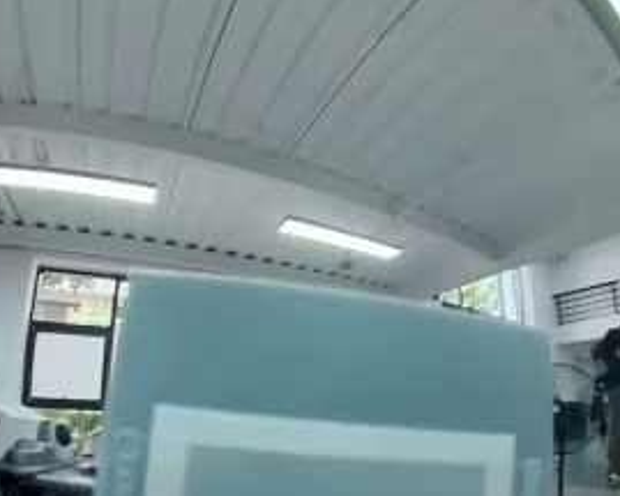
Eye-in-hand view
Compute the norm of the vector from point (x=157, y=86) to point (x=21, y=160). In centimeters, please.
distance from point (x=157, y=86) to point (x=21, y=160) is roughly 143 cm
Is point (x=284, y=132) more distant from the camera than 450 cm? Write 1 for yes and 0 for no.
0
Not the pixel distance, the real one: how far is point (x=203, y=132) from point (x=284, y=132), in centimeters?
Point (x=203, y=132) and point (x=284, y=132) are 55 cm apart.
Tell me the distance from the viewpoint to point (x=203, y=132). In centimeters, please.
Point (x=203, y=132) is at a depth of 245 cm.
